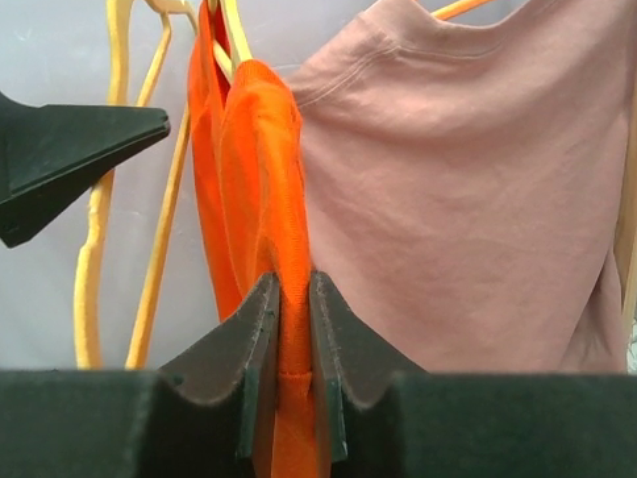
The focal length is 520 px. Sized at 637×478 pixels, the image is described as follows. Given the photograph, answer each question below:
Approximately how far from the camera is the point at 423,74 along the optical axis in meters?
0.318

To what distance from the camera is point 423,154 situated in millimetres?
351

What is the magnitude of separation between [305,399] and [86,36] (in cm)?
46.1

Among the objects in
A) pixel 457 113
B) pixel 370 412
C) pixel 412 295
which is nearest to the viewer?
pixel 370 412

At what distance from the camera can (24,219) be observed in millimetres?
195

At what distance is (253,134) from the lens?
160 mm

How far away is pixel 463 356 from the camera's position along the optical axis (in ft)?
1.400

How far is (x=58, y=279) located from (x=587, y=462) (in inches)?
26.07

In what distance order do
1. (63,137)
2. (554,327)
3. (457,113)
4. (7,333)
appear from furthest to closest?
(7,333)
(554,327)
(457,113)
(63,137)

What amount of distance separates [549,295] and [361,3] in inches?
12.80

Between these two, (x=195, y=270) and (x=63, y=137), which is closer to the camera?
(x=63, y=137)

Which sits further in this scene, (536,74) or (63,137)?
(536,74)

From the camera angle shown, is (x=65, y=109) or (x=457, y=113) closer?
(x=65, y=109)

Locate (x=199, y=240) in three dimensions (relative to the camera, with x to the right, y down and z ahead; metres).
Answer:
(-0.143, 0.001, 0.617)

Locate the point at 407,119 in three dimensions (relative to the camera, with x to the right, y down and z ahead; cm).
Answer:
(5.7, -7.7, 33.2)

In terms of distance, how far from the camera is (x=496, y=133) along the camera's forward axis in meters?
0.356

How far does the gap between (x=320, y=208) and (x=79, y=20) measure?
0.983 feet

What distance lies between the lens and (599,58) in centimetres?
34.4

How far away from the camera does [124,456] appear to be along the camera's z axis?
1.30 inches

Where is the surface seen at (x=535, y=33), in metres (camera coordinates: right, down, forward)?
(0.138, -0.131, 0.327)

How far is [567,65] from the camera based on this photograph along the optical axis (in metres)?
0.342

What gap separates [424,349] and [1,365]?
55.5 cm

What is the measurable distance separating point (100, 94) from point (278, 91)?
1.306 ft
